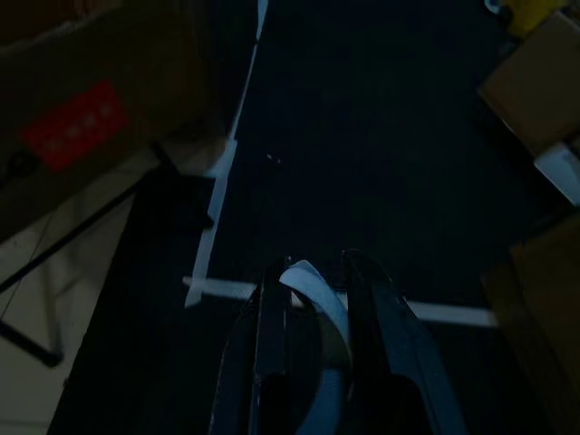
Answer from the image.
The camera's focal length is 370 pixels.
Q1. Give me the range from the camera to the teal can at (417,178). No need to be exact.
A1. I don't see a teal can.

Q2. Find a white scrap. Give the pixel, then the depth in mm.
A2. (318,299), 80mm

